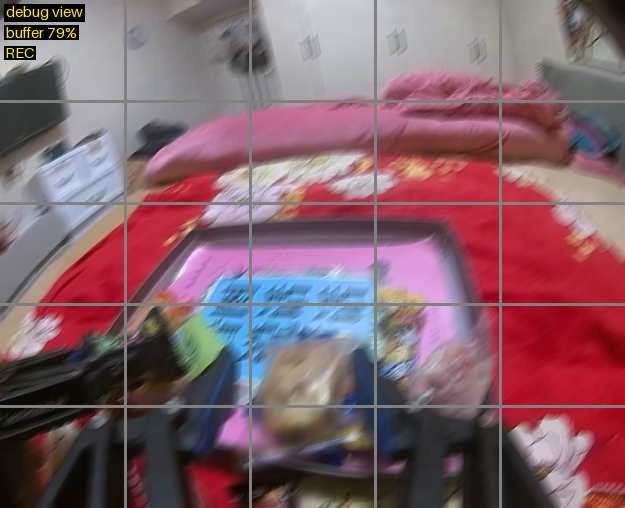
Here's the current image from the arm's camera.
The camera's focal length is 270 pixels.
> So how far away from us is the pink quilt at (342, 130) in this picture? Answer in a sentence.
The z-distance from the camera to the pink quilt at (342, 130) is 58.1 centimeters.
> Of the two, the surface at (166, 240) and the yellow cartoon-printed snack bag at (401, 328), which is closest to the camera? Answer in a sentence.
Of the surface at (166, 240) and the yellow cartoon-printed snack bag at (401, 328), nearest the camera position is the yellow cartoon-printed snack bag at (401, 328).
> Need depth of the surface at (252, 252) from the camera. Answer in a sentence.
In camera coordinates, the surface at (252, 252) has a depth of 30.0 centimeters.
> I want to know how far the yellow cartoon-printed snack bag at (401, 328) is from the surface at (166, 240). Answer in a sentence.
The Euclidean distance from the yellow cartoon-printed snack bag at (401, 328) to the surface at (166, 240) measures 36.5 centimeters.
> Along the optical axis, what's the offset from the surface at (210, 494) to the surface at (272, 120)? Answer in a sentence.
The front-to-back separation from the surface at (210, 494) back to the surface at (272, 120) is 53.9 centimeters.
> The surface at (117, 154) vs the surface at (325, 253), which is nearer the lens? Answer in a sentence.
Measured from the camera, the closer of the surface at (117, 154) and the surface at (325, 253) is the surface at (325, 253).
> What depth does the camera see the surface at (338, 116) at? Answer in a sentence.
Relative to the camera, the surface at (338, 116) sits at a depth of 61.4 centimeters.
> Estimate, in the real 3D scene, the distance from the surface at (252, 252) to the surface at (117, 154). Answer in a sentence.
The straight-line distance between the surface at (252, 252) and the surface at (117, 154) is 208.1 centimeters.
